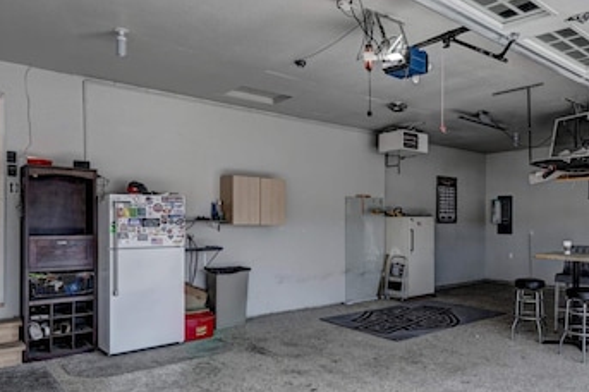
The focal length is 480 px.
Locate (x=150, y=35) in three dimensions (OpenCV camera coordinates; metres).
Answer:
(-1.19, -1.37, 4.51)

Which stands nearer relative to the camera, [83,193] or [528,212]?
[83,193]

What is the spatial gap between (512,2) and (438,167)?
6736 mm

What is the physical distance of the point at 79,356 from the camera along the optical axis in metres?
5.20

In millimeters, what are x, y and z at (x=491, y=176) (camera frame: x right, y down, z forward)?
(4390, -435, 10066)

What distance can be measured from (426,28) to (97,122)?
393 centimetres

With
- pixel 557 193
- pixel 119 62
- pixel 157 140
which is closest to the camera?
pixel 119 62

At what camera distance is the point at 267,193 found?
6782 millimetres

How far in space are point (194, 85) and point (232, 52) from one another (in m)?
1.33

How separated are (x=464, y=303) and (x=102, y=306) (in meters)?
5.29

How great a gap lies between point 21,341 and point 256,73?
3601 mm

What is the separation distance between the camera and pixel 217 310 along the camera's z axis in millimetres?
6199

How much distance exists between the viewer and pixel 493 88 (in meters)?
5.40

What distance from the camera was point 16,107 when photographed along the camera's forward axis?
5569 mm

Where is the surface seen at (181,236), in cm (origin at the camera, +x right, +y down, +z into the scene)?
(-121, 47, 558)

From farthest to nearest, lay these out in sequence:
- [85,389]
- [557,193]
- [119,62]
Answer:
[557,193] → [119,62] → [85,389]

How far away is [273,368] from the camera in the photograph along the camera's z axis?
14.8ft

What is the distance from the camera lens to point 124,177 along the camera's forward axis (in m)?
6.09

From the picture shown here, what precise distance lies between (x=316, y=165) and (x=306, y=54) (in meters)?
3.11

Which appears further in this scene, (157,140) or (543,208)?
(543,208)

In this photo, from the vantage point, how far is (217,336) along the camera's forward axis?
5898 millimetres

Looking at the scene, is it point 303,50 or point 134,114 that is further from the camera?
point 134,114

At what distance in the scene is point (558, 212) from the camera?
8.58 m
